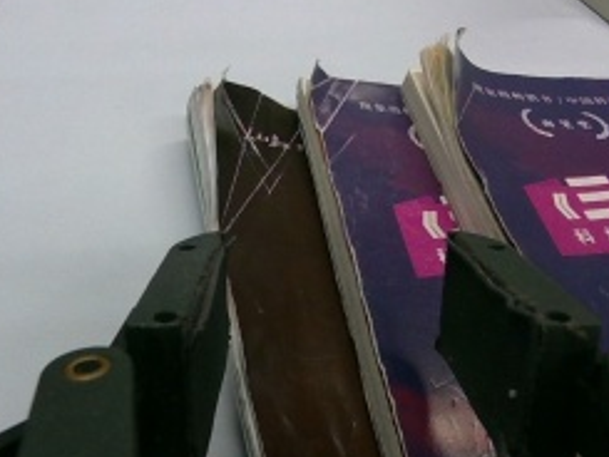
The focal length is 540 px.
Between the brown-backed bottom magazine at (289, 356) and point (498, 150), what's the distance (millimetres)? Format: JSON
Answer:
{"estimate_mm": 83}
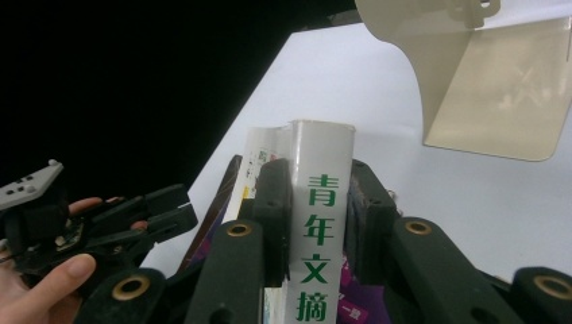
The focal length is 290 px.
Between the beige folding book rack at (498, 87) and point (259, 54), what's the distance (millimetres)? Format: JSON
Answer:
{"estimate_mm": 1285}
